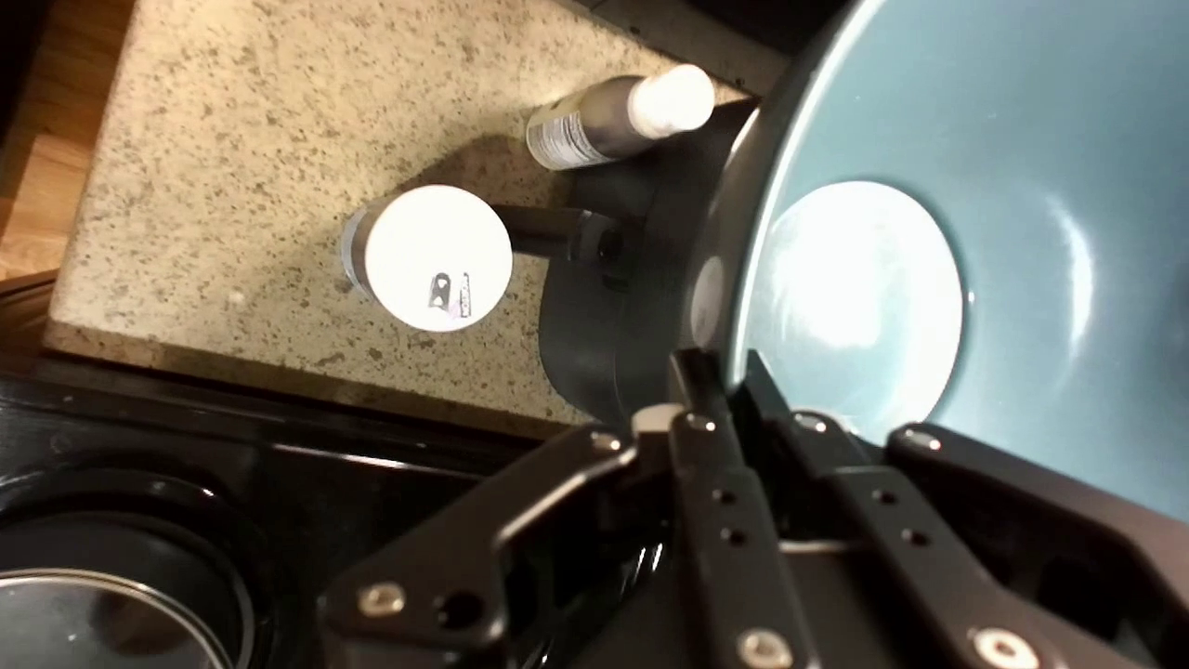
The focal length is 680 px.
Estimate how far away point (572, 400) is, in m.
0.55
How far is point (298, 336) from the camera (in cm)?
49.8
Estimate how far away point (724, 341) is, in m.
0.15
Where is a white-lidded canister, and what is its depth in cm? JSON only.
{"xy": [427, 247], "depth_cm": 39.2}
